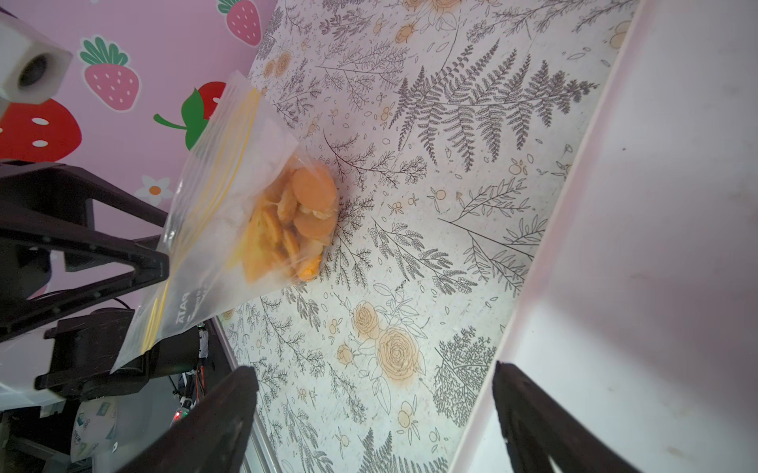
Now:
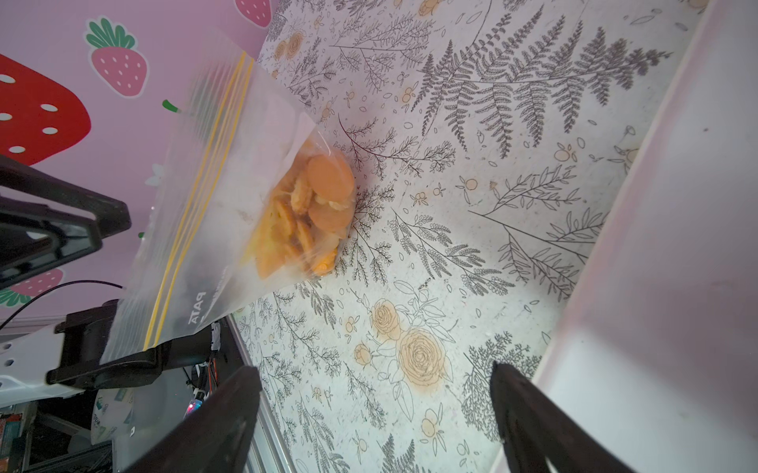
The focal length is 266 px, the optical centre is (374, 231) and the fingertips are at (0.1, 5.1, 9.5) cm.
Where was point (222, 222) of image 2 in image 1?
[212, 230]
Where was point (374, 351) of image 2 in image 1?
[356, 350]
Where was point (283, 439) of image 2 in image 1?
[269, 441]
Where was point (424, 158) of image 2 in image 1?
[400, 171]
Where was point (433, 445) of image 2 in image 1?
[408, 435]
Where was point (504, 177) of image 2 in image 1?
[468, 188]
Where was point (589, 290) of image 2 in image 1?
[536, 286]
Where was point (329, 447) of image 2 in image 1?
[314, 445]
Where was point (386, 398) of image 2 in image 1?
[366, 394]
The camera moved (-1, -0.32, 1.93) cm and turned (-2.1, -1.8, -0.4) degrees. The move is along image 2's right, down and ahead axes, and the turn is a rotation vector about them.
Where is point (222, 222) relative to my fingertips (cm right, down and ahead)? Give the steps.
Match in image 1: (212, 230)
Lens distortion: small
Without the rotation = (212, 230) rotated by (2.1, 1.8, 0.4) degrees = (223, 219)
Shift in y = 219 − 222 = -3 px, too small to triangulate
Estimated depth ≈ 15.7 cm
Right of the camera = (x − centre x) × depth / focal length = (222 − 374) × 15.7 / 266 = -9.0 cm
Down from the camera = (y − centre y) × depth / focal length = (222 − 231) × 15.7 / 266 = -0.5 cm
From the fingertips = (right, down, depth) − fingertips = (-9.0, -0.5, 15.7) − (0.1, 5.1, 9.5) = (-9.1, -5.6, 6.2) cm
If I closed now, would that point be between the fingertips? no
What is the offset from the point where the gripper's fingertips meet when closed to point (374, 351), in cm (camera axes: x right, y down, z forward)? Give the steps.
Match in image 1: (356, 350)
Lens distortion: small
Without the rotation = (356, 350) rotated by (2.1, 1.8, 0.4) degrees = (364, 338)
Shift in y = 338 − 351 = -13 px
Pixels from centre = 338 − 231 = 107 px
Depth = (focal length × move down − pixels from centre × move ahead) / shift = (266 × (-0.32) − 107 × 1.93) / (-13) = (-85.12 − 206.51) / (-13) = -291.63 / (-13) = 22.4 cm
Right of the camera ≈ 0.0 cm
Down from the camera ≈ 9.4 cm
From the fingertips = (right, down, depth) − fingertips = (0.0, 9.4, 22.4) − (0.1, 5.1, 9.5) = (-0.1, 4.3, 12.9) cm
If I closed now, would that point be between the fingertips? no
